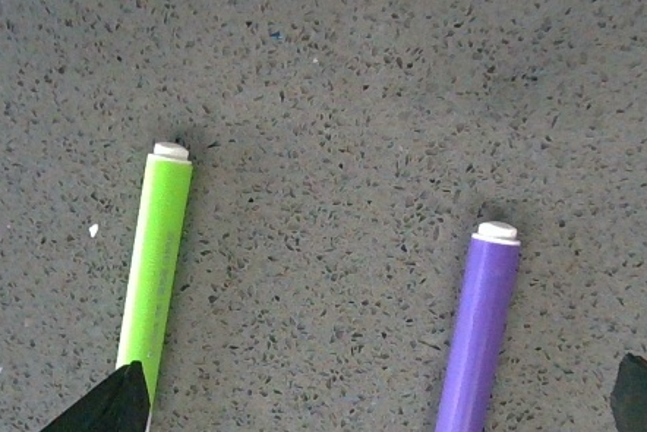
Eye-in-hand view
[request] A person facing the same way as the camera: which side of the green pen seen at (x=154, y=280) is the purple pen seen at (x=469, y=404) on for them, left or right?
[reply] right
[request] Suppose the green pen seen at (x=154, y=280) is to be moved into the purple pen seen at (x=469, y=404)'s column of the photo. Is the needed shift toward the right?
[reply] yes
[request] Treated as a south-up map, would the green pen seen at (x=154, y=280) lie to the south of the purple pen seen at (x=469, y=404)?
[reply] yes
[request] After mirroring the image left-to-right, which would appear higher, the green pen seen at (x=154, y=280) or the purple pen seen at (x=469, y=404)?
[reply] the green pen
